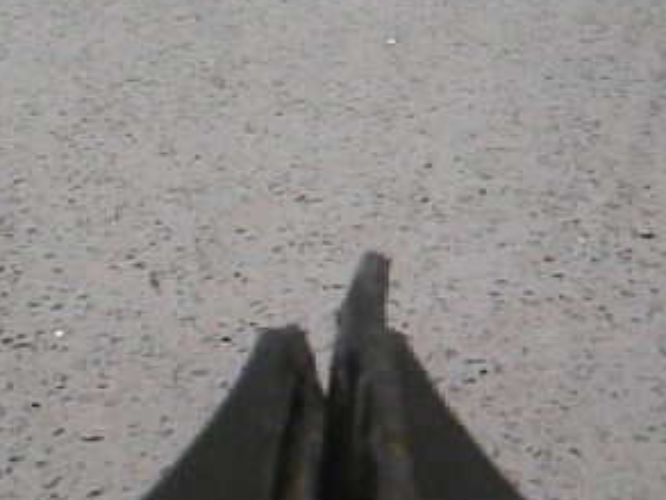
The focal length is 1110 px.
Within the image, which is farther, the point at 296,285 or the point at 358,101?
the point at 358,101

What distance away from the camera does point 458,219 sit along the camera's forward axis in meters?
0.29

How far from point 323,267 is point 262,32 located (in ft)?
0.52

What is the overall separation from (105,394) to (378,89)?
0.549ft

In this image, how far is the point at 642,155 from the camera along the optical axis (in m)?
0.33

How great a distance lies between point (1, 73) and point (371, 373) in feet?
0.98

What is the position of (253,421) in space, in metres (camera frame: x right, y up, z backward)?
(-0.007, -0.014, -0.095)

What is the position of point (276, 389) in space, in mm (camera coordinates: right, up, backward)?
(-5, -12, -101)

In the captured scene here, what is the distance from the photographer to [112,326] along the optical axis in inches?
9.95

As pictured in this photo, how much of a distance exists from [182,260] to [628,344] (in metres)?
0.11

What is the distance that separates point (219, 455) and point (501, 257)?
197 millimetres

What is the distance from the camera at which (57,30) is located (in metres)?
0.41

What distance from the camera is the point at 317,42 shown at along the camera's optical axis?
40.1 cm

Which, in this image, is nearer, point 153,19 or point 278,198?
point 278,198

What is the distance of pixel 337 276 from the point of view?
0.27 metres

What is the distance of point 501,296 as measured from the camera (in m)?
0.26

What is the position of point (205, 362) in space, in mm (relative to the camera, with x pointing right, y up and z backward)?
(-27, -24, -242)

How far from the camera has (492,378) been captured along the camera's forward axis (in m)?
0.24

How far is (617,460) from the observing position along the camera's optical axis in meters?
0.22

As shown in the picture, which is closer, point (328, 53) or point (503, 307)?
point (503, 307)

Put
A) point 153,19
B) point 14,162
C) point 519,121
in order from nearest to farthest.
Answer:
point 14,162, point 519,121, point 153,19

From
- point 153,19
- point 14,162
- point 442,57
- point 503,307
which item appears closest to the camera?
point 503,307

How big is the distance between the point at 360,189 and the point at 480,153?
4.3 centimetres
